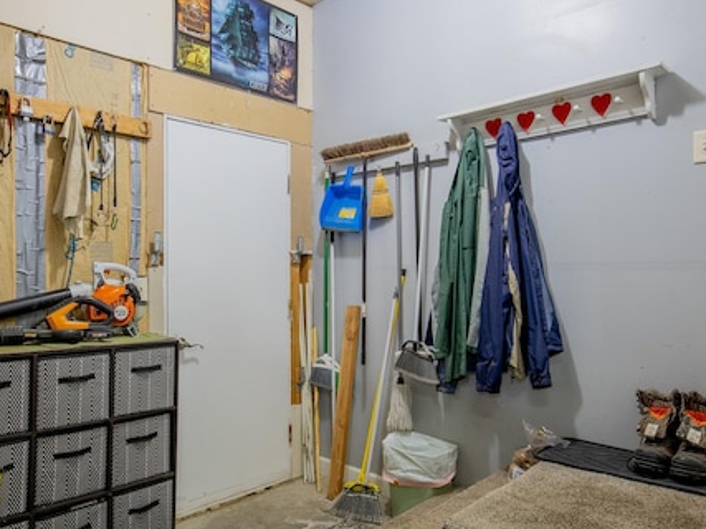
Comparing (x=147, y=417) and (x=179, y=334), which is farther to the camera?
(x=179, y=334)

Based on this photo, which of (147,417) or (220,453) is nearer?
(147,417)

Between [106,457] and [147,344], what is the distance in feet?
1.59

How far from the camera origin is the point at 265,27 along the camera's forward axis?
3.31 metres

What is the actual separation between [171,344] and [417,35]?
2116mm

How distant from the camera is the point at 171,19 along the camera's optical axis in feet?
9.39

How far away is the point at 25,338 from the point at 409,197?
2008 millimetres

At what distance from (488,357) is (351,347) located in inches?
37.1

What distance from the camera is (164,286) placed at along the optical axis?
2.76 m

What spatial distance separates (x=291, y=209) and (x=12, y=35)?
1686mm

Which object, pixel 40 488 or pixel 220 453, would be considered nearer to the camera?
pixel 40 488

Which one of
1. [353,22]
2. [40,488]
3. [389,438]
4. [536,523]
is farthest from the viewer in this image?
[353,22]

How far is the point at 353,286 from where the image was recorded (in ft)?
10.8

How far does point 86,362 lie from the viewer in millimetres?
2094

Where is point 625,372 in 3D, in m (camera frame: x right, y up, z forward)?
(1.14, -0.46, 2.34)

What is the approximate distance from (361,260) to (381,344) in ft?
1.69

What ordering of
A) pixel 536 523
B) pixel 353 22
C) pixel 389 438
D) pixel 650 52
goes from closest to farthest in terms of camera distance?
1. pixel 536 523
2. pixel 650 52
3. pixel 389 438
4. pixel 353 22

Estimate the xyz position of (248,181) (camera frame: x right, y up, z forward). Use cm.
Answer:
(-62, 49, 317)

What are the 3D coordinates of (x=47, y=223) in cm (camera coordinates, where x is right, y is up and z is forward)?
(-139, 18, 238)

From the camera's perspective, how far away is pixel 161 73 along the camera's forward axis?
9.23 feet

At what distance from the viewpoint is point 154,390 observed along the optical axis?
91.1 inches

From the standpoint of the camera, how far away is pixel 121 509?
2190 mm

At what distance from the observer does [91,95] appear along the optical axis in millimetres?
2544
